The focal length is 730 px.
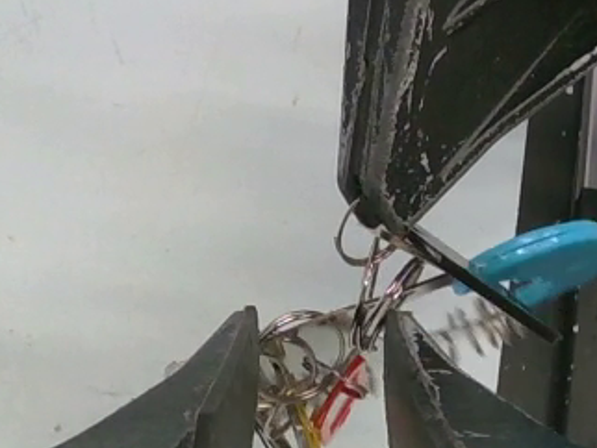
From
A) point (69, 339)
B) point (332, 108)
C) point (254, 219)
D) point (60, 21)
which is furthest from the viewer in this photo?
point (60, 21)

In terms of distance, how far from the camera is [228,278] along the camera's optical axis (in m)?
0.463

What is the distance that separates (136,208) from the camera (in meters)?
0.491

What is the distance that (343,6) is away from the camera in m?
0.561

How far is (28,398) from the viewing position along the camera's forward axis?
1.428 ft

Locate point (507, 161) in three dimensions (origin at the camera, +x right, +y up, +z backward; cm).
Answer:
(14.3, 4.3, -49.3)

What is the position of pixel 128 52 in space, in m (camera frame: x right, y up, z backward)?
(-0.127, 0.129, -0.553)

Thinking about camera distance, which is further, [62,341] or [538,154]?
[538,154]

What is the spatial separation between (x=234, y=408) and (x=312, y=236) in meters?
0.363

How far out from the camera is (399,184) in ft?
0.425

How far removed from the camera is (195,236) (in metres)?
0.479

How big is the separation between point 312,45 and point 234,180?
0.418ft

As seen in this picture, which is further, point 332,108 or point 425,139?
point 332,108

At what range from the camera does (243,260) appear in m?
0.468

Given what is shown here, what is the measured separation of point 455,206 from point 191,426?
411 mm

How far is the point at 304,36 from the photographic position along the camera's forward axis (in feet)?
1.804

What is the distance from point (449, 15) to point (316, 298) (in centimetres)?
33.4

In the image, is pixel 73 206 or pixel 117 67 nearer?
pixel 73 206

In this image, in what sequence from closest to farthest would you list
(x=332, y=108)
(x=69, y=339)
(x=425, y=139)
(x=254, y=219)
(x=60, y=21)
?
(x=425, y=139)
(x=69, y=339)
(x=254, y=219)
(x=332, y=108)
(x=60, y=21)

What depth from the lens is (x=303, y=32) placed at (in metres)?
0.552

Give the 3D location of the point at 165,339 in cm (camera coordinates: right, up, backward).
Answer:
(-8.1, -7.1, -44.7)

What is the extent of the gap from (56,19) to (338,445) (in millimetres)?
390

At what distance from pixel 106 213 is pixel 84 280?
0.161 feet
